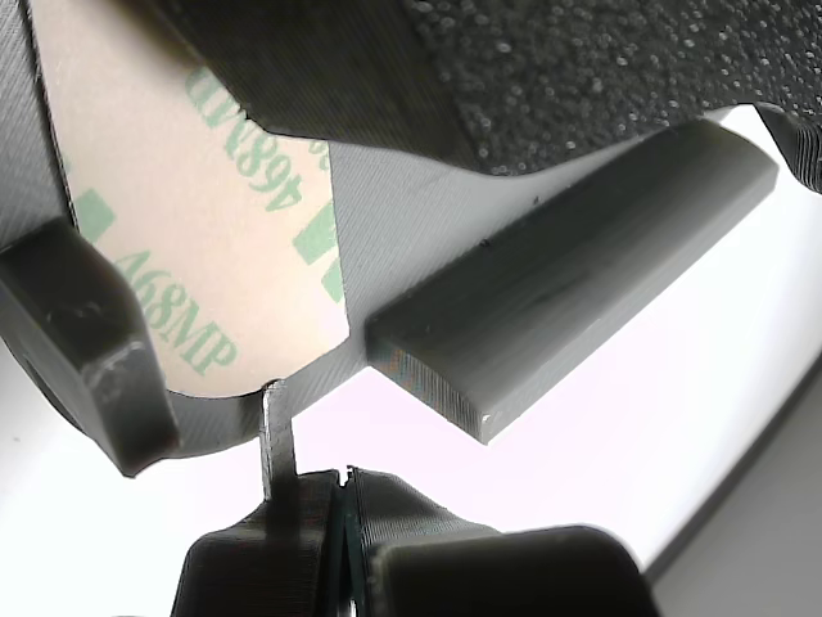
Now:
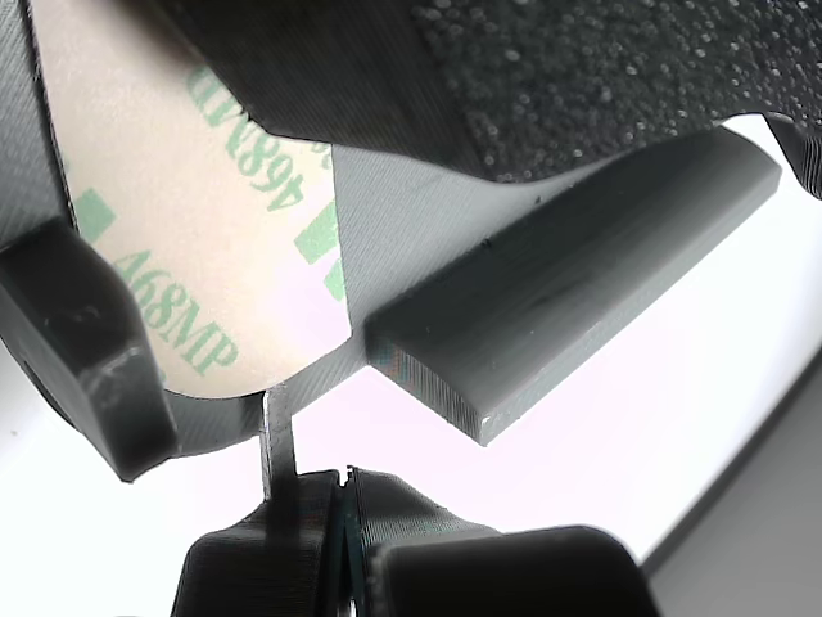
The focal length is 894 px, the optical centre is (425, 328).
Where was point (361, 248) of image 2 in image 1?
[360, 249]
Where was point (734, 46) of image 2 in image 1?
[722, 36]
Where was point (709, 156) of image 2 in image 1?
[707, 154]
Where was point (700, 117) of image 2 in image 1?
[691, 108]
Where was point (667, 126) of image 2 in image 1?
[659, 117]
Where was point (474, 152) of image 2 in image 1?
[468, 144]
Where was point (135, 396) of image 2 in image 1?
[136, 390]
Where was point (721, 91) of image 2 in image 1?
[711, 82]
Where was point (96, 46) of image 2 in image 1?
[96, 48]
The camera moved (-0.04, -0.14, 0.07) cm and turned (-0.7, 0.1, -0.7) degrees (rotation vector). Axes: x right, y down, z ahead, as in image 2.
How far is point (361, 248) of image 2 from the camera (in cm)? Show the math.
Match in image 1: (360, 249)
Lens distortion: small
Without the rotation = (360, 249) rotated by (0.7, -0.1, 0.7) degrees = (359, 237)
Parallax in y = 237 − 248 = -11 px
Pixels from centre = 237 − 328 = -91 px
Depth = (focal length × move down − pixels from centre × move ahead) ÷ parallax = (894 × (-0.14) − (-91) × 0.07) ÷ (-11) = (-125.16 − (-6.37)) ÷ (-11) = -118.79 ÷ (-11) = 10.8 cm
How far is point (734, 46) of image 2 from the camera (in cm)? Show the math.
Match in image 1: (722, 36)
Lens distortion: too large to triangulate
Depth ≈ 5.6 cm
